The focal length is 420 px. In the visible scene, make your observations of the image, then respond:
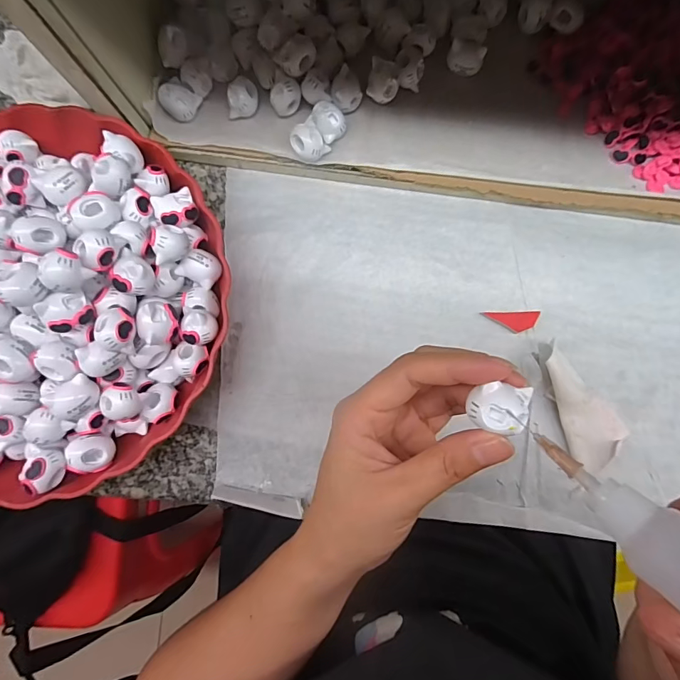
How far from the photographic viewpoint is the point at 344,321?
0.981 ft

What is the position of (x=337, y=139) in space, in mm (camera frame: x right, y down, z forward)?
(-2, -141, 295)

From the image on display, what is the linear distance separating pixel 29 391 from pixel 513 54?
407mm

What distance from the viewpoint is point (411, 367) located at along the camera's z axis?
17.0 cm

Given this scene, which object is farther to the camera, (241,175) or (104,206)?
(241,175)

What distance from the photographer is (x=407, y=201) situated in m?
0.31

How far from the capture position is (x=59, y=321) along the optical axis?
0.24 metres

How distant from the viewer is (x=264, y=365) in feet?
0.97

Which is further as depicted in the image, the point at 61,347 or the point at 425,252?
the point at 425,252

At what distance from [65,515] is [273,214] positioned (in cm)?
45.2

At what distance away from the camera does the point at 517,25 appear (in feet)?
1.01

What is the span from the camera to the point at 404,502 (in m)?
0.17

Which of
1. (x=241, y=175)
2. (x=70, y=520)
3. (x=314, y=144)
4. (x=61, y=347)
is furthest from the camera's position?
(x=70, y=520)

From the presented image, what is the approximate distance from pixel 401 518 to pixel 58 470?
0.21m

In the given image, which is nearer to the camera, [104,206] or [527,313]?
[104,206]

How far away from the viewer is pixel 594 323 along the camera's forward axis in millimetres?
294

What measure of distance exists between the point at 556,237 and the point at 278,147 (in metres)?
0.21

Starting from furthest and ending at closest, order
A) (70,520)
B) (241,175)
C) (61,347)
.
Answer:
(70,520) > (241,175) > (61,347)

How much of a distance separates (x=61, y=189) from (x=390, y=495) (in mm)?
265

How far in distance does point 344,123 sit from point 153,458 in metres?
0.27

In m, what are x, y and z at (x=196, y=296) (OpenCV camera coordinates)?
(-0.091, -0.028, 0.274)

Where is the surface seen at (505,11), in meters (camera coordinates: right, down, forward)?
(0.124, -0.245, 0.305)

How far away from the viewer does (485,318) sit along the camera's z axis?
29.8cm
